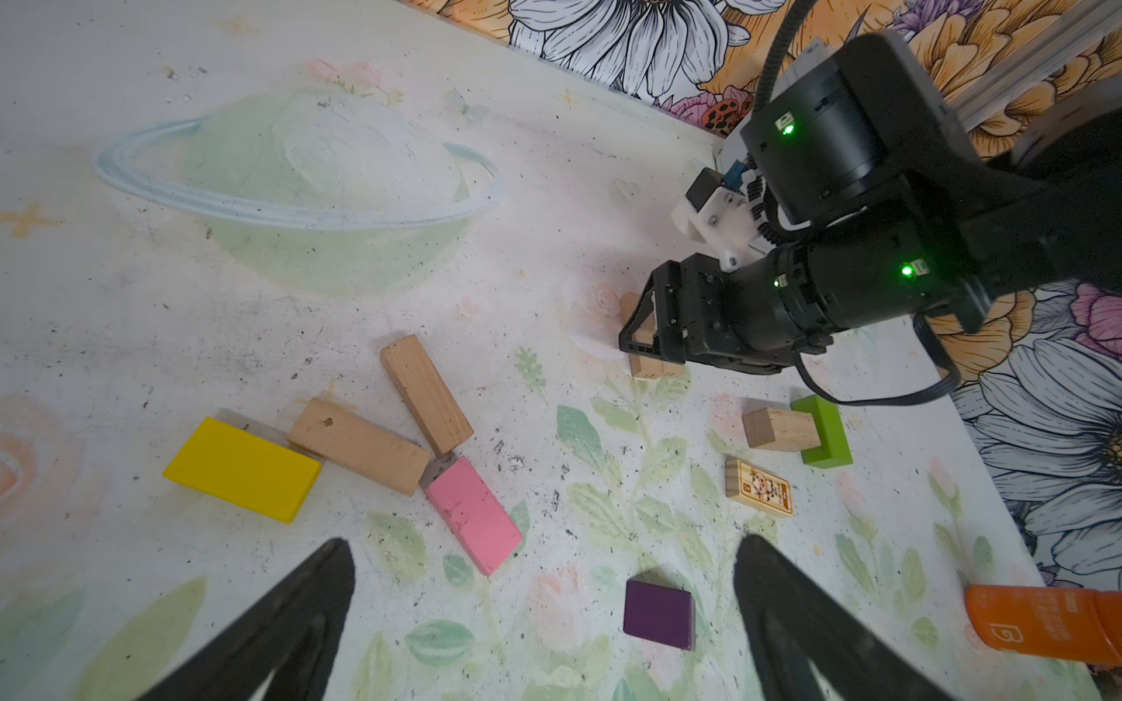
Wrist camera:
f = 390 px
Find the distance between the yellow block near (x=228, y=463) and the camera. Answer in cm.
~20.2 cm

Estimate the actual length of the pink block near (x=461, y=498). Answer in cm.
~6.1 cm

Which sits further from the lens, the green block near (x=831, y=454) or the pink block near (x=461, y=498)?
the green block

